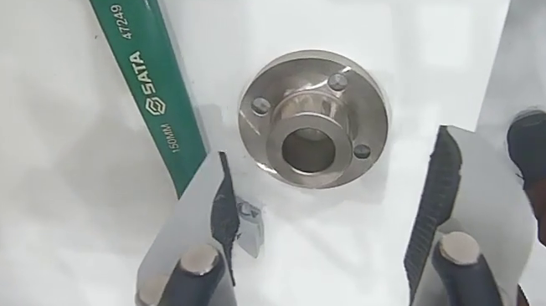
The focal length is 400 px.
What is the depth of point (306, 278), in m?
0.208
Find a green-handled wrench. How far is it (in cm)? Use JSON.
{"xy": [132, 46], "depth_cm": 13.6}
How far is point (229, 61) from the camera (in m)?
0.146
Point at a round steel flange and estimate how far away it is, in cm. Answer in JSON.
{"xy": [314, 116], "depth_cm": 13.8}
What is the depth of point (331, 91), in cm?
14.3
